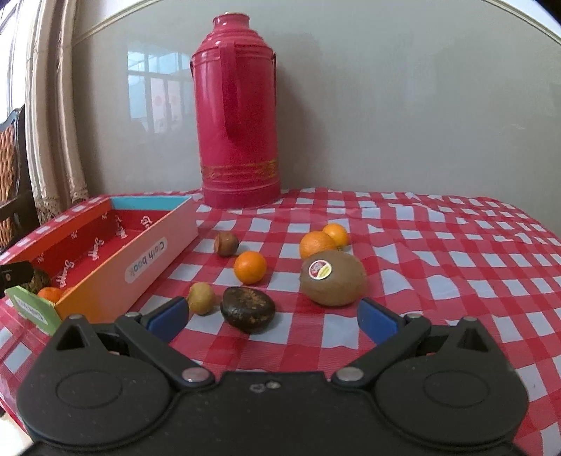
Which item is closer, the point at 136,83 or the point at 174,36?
the point at 174,36

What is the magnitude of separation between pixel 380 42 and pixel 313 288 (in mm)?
509

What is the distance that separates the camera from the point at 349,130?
484 mm

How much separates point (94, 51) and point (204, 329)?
0.828m

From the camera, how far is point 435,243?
297 mm

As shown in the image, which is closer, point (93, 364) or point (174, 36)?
point (93, 364)

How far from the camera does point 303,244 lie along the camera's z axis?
26.3cm

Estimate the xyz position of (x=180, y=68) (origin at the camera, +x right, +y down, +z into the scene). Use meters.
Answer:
(-0.214, -0.391, 0.482)

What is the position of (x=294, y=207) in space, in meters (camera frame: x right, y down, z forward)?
(0.035, -0.051, 0.438)

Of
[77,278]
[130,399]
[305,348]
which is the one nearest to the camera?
[130,399]

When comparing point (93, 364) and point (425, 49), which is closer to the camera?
point (93, 364)

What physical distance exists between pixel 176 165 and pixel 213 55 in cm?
31.5

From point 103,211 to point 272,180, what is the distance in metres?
0.292

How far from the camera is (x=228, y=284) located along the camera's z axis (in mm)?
253

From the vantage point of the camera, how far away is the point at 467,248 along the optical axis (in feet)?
0.913

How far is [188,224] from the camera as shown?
12.73 inches

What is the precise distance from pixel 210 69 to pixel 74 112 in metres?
0.589

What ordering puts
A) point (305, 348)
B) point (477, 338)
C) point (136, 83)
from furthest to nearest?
point (136, 83)
point (305, 348)
point (477, 338)

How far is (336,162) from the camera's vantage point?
0.517 metres

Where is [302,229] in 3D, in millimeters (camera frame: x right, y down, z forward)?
(39, -12, 355)

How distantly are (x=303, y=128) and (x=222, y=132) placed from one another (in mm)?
193

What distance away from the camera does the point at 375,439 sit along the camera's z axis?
35 mm

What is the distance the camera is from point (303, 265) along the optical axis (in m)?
0.220
